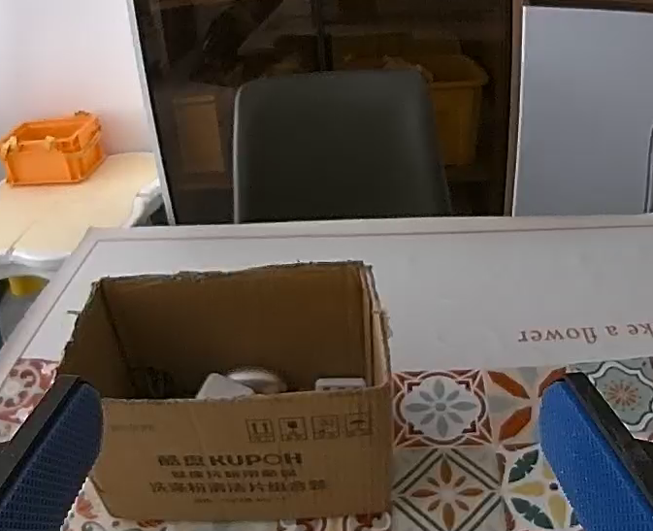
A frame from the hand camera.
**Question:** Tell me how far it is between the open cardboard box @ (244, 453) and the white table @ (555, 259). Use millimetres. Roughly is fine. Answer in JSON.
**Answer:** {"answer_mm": 503}

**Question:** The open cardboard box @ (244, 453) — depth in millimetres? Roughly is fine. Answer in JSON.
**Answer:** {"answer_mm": 404}

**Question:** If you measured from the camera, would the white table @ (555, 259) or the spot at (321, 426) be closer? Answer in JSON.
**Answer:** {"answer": "spot at (321, 426)"}

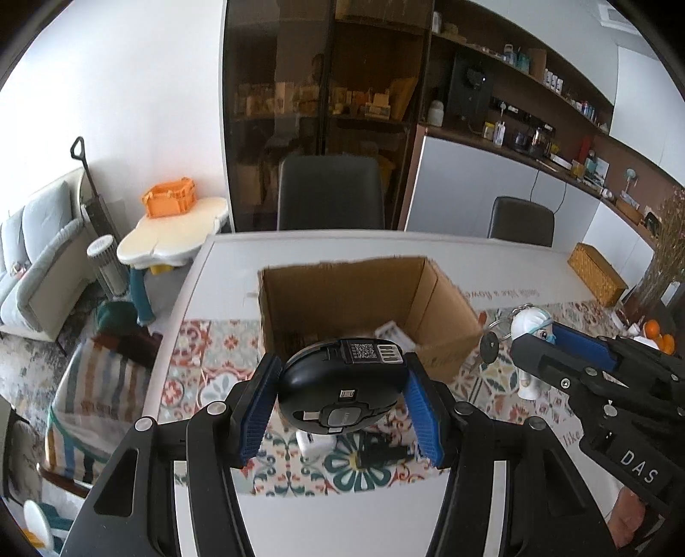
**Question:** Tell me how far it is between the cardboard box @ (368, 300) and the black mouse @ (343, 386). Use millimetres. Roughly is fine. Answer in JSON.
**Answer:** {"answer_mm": 296}

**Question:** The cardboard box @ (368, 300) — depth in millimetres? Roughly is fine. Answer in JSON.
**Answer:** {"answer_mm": 390}

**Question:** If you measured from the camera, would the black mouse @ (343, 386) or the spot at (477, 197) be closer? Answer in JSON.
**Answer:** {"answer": "black mouse @ (343, 386)"}

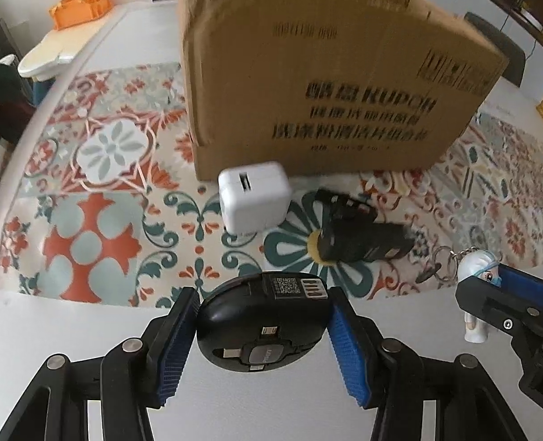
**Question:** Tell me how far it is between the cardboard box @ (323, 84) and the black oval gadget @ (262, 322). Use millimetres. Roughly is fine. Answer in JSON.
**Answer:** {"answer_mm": 128}

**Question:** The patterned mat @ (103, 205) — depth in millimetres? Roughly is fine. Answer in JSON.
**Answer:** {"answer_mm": 196}

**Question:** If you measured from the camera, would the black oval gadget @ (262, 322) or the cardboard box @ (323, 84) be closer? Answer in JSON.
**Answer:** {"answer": "black oval gadget"}

